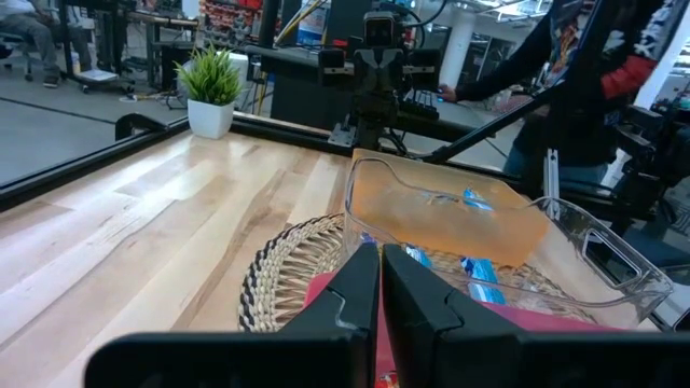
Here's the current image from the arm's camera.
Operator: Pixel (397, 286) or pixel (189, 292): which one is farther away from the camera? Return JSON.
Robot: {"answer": "pixel (189, 292)"}
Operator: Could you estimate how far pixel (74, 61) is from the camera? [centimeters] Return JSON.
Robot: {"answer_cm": 323.2}
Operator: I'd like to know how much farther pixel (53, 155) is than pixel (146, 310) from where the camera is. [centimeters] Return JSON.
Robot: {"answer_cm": 155.9}
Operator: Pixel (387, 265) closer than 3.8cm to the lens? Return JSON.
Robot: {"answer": false}
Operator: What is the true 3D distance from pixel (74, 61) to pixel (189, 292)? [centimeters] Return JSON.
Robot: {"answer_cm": 400.3}
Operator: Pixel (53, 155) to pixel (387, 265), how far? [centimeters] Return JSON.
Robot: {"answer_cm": 240.6}
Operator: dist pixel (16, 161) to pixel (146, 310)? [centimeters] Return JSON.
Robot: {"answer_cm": 211.1}
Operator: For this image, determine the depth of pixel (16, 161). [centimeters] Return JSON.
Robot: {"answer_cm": 175.8}
